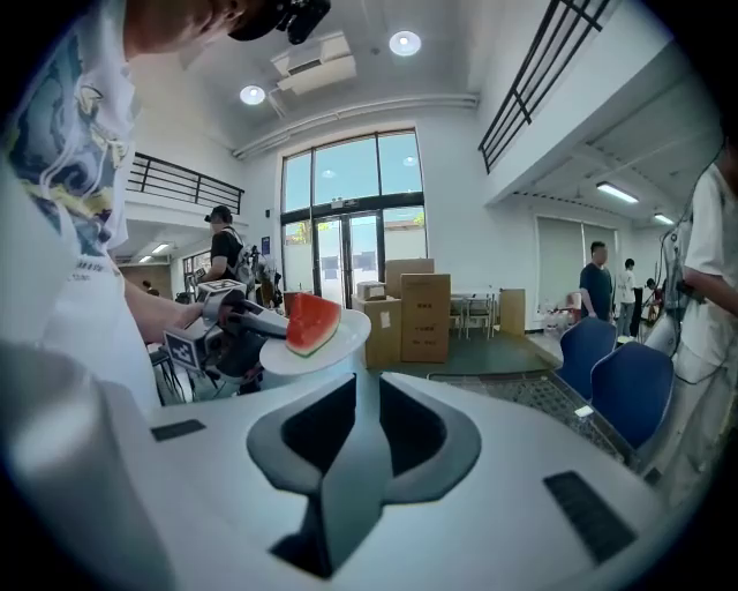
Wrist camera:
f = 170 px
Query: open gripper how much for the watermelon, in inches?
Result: 2.3 inches
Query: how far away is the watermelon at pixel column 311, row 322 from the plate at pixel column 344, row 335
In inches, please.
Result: 1.7 inches
